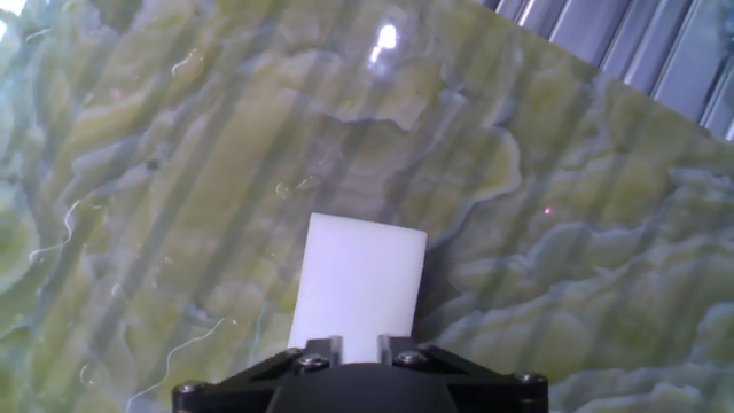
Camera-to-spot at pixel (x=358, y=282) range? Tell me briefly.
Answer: That's 28.5 cm.
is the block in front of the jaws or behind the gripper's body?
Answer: front
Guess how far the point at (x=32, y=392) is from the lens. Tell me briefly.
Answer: Around 29.6 cm.
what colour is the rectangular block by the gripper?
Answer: it's white.
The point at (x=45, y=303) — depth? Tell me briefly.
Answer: Maybe 29.9 cm.
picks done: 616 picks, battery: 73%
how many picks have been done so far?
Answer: 616 picks
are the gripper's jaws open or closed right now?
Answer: the jaws are partly open, with a gap between them.
